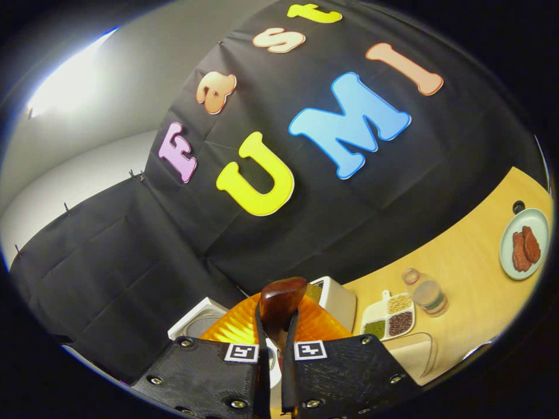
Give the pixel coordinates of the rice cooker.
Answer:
(194, 317)

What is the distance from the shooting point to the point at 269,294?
0.096 meters

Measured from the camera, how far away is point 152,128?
228.7 centimetres

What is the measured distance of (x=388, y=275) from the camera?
52.7 centimetres

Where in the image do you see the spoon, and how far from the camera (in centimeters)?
(281, 299), 9.5 centimeters

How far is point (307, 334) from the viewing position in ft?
0.261

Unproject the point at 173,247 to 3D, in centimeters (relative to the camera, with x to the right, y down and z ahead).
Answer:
(-68.1, 27.2, 105.3)

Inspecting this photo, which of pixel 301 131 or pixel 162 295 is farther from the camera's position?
pixel 162 295

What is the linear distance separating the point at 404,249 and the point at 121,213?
171.0 centimetres

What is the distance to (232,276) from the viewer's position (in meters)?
1.015

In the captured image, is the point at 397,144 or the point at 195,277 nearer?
the point at 397,144

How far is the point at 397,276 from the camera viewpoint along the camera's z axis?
1.589ft

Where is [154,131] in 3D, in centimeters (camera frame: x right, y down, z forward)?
(-204.4, -148.4, 235.1)

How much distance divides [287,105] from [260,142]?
201 millimetres

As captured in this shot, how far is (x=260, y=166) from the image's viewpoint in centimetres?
74.7

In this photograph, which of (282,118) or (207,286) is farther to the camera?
(207,286)

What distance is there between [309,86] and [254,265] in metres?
0.968

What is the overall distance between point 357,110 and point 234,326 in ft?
2.254

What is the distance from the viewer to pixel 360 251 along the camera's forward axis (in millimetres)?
685

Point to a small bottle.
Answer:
(427,291)
